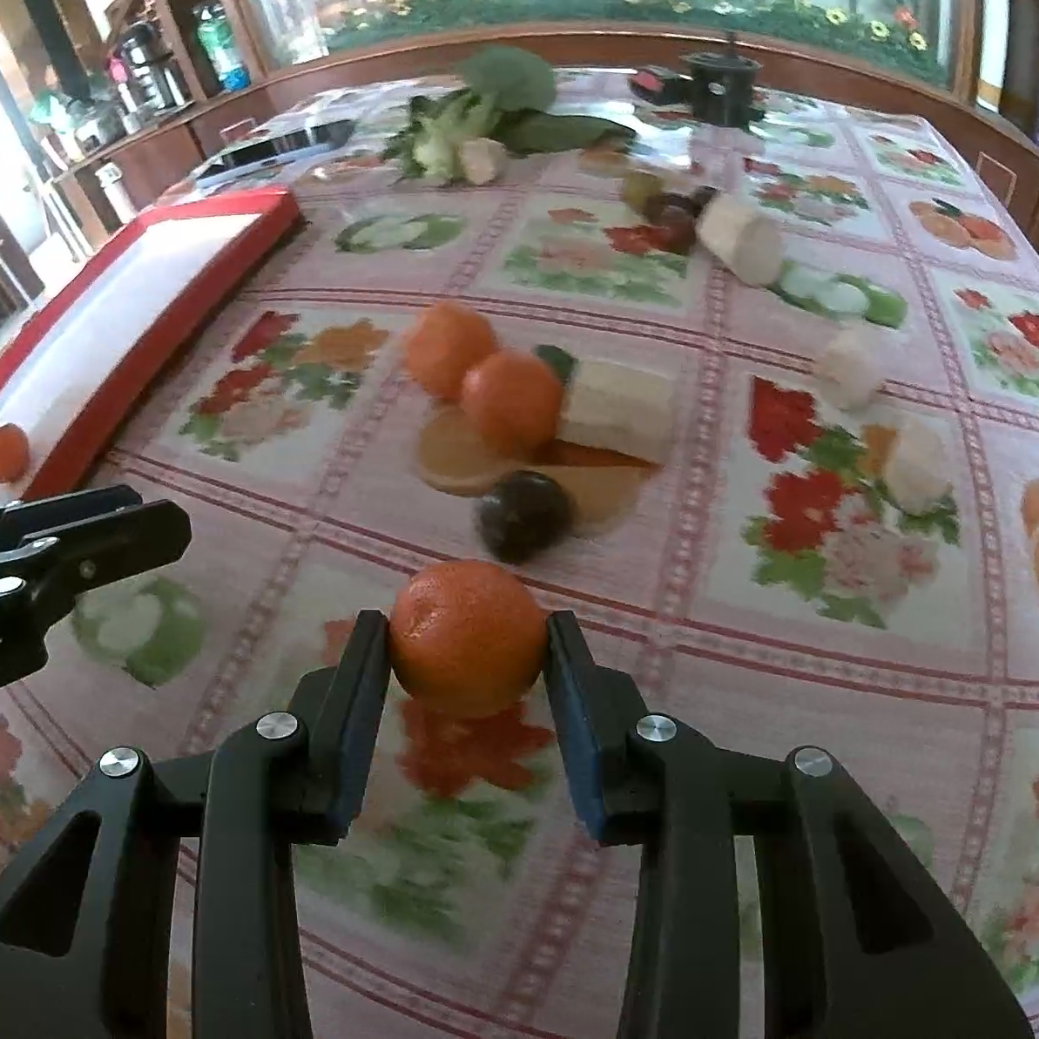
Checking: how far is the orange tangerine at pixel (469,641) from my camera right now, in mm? 102
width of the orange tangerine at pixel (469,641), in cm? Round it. 3
